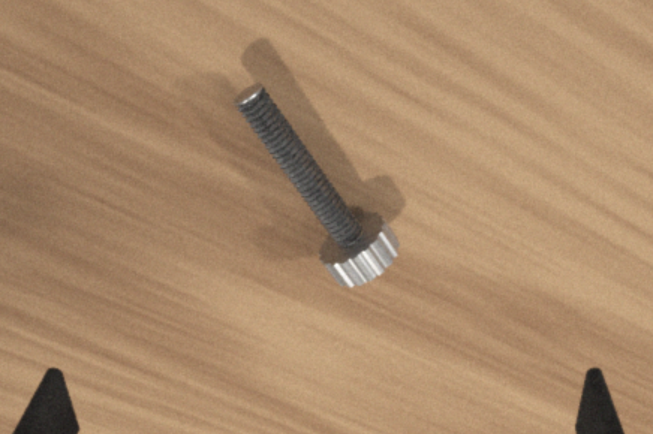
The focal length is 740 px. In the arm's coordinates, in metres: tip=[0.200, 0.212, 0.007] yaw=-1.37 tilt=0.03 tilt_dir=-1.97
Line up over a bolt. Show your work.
Bolt: at (351, 237)
Going straight down, the gripper lands at: (338, 158)
Offset right in the picture ~ 0.004 m
Offset up in the picture ~ -0.019 m
Picture right, in the arm's axes = (cos(yaw), sin(yaw)) = (cos(-1.37), sin(-1.37)) = (0.199, -0.980)
Picture up, in the arm's axes = (-sin(yaw), cos(yaw)) = (0.980, 0.199)
Move = offset right * picture right + offset up * picture up = 0.004 * (0.199, -0.980) + (-0.019) * (0.980, 0.199) = (-0.018, -0.008) m
Goal = tip + move = (0.200, 0.212) + (-0.018, -0.008) = (0.182, 0.204) m
Length of the move = sqrt((-0.018)**2 + (-0.008)**2) = 0.01970 m
Lined up to begin with (within 0.02 m)? 0.01970 < 0.02, so yes
